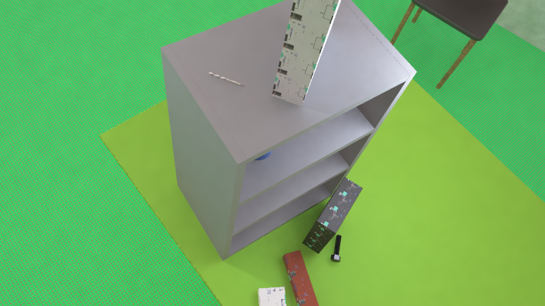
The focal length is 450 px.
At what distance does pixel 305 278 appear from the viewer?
4.000ft

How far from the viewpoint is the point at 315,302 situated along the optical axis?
1.194 m

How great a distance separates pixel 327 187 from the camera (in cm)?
136.4

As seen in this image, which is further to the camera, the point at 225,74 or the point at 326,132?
the point at 326,132

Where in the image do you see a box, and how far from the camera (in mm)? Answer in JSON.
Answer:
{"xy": [302, 287], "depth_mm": 1207}

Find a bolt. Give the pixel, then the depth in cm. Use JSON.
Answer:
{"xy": [337, 250], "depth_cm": 128.5}

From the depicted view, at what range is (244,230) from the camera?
4.188 feet

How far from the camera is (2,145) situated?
2190 millimetres

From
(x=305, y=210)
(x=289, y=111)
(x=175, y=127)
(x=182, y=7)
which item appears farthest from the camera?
(x=182, y=7)

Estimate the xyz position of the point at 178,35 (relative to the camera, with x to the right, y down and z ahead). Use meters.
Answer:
(-0.561, -0.706, 2.662)

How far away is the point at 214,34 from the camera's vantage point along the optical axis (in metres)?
0.825

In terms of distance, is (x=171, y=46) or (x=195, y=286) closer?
(x=171, y=46)

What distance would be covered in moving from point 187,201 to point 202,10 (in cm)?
180.8

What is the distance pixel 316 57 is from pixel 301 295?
2.450ft

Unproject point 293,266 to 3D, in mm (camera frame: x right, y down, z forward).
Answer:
(57, 311, 1230)

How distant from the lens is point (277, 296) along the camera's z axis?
1.192m

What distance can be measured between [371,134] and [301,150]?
192mm

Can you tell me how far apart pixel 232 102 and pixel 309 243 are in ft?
2.089

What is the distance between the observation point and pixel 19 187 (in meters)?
2.104
